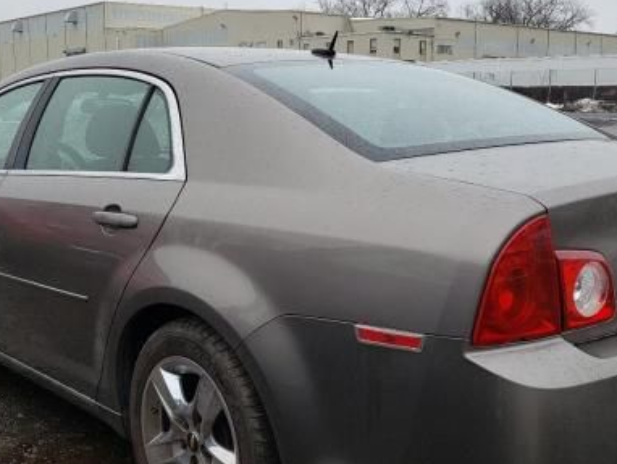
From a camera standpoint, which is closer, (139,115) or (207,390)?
(207,390)

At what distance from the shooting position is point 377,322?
197cm

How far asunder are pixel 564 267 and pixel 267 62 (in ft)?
4.62

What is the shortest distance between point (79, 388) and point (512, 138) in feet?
5.64

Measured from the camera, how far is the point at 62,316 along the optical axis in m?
2.98

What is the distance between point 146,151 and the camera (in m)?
2.80

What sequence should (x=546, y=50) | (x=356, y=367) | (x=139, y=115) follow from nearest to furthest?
(x=356, y=367) → (x=139, y=115) → (x=546, y=50)

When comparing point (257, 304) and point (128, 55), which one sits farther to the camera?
point (128, 55)

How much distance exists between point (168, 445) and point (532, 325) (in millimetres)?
1251

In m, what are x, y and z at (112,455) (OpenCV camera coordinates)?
(-0.76, 0.87, 3.25)

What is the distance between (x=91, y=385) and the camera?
2900 millimetres

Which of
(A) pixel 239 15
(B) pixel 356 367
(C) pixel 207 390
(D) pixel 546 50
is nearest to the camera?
(B) pixel 356 367

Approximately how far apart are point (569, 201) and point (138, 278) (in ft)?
4.25

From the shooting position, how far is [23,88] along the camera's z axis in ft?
12.0

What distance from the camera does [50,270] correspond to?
2.99 m

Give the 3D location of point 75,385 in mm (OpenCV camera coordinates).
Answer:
(-835, 549, 3002)

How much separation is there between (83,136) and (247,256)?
1.17 meters

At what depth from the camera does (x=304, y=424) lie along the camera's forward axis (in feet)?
6.94

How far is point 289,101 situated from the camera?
8.36 feet

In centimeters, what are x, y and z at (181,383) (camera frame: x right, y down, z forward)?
(-38, 46, 252)

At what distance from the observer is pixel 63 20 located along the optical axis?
210 feet

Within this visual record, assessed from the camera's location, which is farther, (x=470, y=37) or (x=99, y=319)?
(x=470, y=37)

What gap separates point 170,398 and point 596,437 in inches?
49.2
